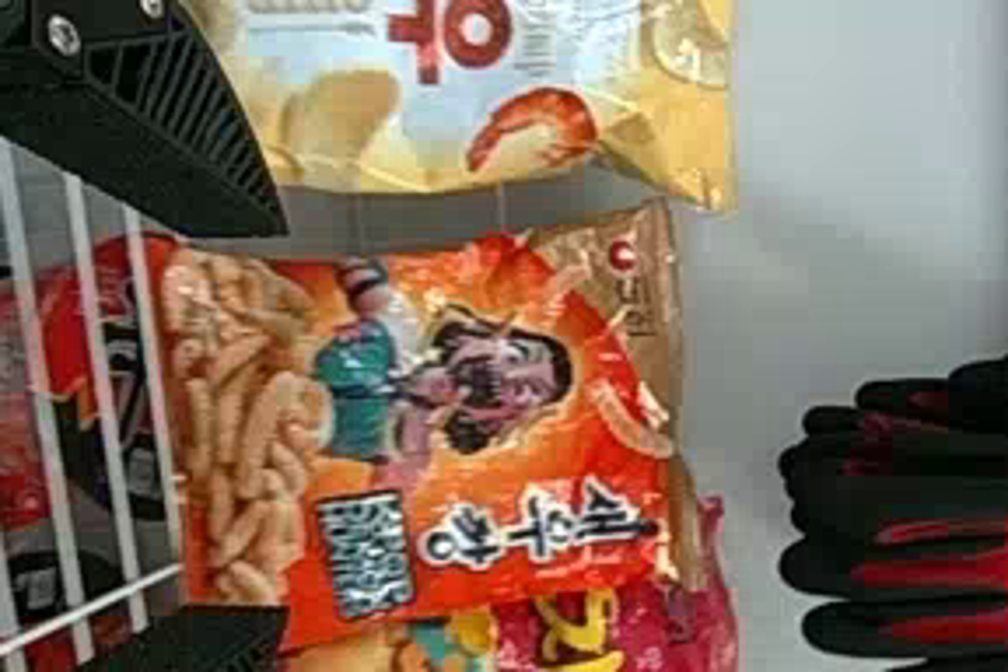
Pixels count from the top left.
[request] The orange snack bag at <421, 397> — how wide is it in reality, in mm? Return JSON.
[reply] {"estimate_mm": 198}
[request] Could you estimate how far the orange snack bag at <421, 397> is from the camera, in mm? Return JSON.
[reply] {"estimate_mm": 300}
